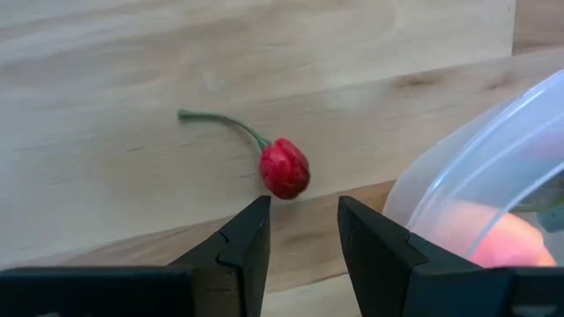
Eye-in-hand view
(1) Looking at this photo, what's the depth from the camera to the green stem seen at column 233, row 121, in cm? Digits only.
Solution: 10.5
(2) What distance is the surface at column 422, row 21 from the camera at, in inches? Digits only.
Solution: 4.1
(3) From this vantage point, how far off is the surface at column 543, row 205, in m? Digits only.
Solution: 0.134
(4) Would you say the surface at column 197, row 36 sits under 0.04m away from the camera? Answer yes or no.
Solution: no
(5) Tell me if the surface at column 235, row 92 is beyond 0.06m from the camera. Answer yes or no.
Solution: yes
